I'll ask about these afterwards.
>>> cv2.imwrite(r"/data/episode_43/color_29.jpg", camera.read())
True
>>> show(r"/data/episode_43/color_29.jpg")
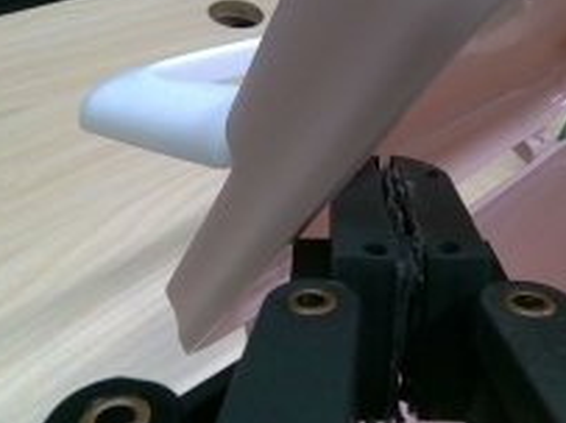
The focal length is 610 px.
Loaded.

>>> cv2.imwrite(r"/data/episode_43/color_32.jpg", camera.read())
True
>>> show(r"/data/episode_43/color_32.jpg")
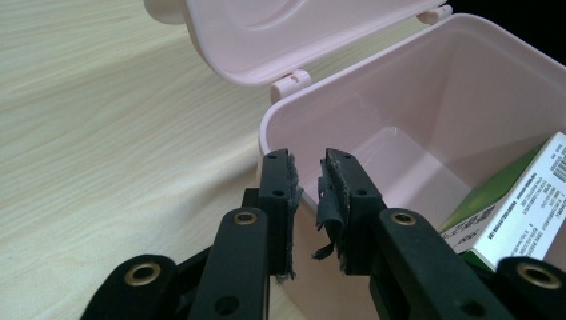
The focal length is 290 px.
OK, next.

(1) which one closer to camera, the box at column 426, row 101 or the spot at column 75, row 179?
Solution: the spot at column 75, row 179
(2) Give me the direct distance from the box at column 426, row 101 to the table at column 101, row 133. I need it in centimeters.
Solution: 30 cm
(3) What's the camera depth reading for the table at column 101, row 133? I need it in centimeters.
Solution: 25 cm
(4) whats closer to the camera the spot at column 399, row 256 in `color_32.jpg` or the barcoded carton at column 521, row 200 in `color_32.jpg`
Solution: the spot at column 399, row 256 in `color_32.jpg`
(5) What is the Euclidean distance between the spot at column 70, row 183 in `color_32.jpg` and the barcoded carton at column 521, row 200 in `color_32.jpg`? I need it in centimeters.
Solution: 31 cm
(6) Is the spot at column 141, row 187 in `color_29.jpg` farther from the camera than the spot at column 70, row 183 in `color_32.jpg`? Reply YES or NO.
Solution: YES
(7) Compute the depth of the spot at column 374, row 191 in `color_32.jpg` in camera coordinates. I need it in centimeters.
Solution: 8 cm
